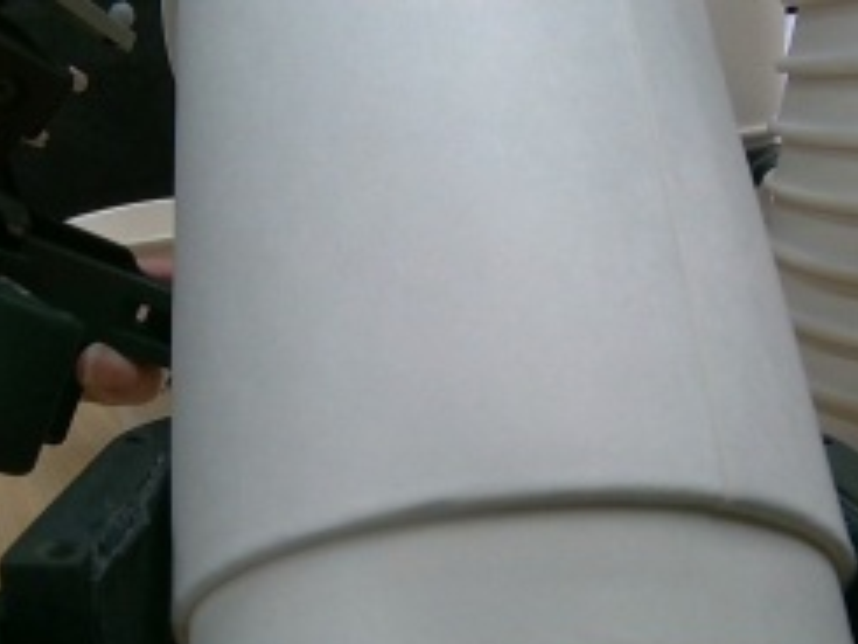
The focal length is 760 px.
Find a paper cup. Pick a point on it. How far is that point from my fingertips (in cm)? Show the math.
Where the fingertips would meet: at (461, 463), depth ≈ 11.2 cm
Paper cup: at (492, 561), depth ≈ 5.6 cm
Forward = object depth - fingertip depth = 5.6 - 11.2 = -5.6 cm
Right of the fingertips ≈ -0.2 cm
Down from the fingertips ≈ 0.4 cm
Straight-line distance = √(forward² + right² + down²) = √((-5.6)² + (-0.2)² + 0.4²) = 5.6 cm
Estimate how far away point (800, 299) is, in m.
0.181
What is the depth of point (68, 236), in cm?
20.2
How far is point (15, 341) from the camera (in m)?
0.097
